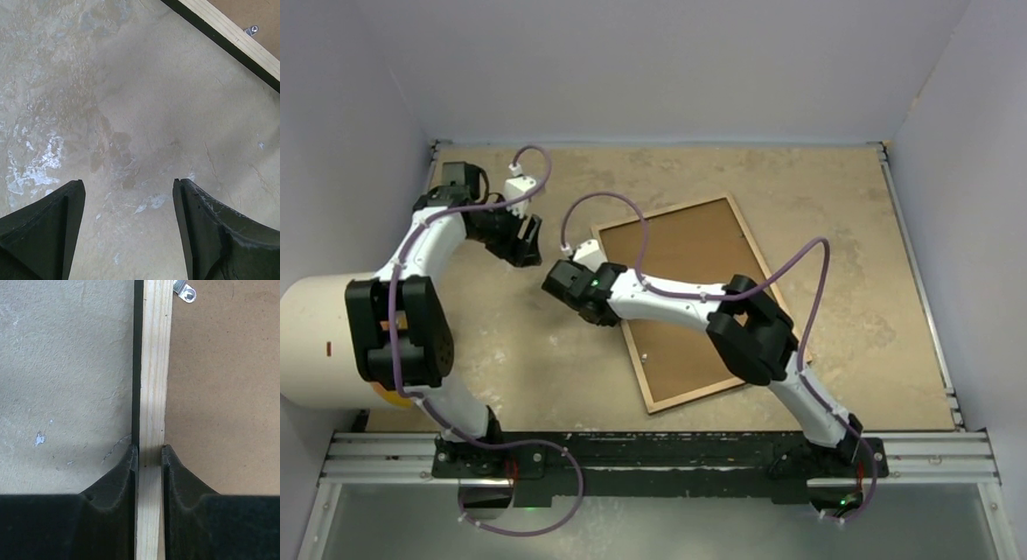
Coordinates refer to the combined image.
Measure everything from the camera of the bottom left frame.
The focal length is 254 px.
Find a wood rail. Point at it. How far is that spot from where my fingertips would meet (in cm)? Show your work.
Where the fingertips would meet: pixel (150, 450), depth ≈ 15.0 cm
Wood rail: pixel (154, 367), depth ≈ 13.7 cm
Forward = object depth - fingertip depth = 13.7 - 15.0 = -1.3 cm
Right of the fingertips ≈ 0.3 cm
Down from the fingertips ≈ -4.6 cm
Total distance = √(forward² + right² + down²) = √((-1.3)² + 0.3² + (-4.6)²) = 4.8 cm
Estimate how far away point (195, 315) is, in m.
0.145
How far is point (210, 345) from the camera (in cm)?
15.2
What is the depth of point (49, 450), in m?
0.150
